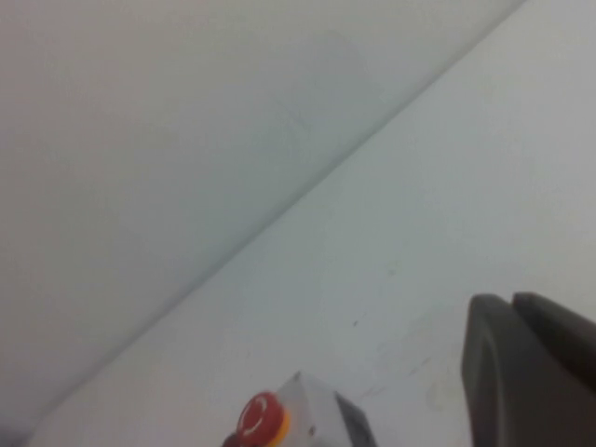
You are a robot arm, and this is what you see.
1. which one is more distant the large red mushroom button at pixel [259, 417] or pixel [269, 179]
pixel [269, 179]
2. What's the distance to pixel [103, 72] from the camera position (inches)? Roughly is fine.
around 25 in
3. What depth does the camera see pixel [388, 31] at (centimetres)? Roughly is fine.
around 65 cm
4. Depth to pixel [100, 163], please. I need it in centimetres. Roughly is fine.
around 70 cm
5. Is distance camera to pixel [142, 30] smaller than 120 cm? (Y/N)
Y
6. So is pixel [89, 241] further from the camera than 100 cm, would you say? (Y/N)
N
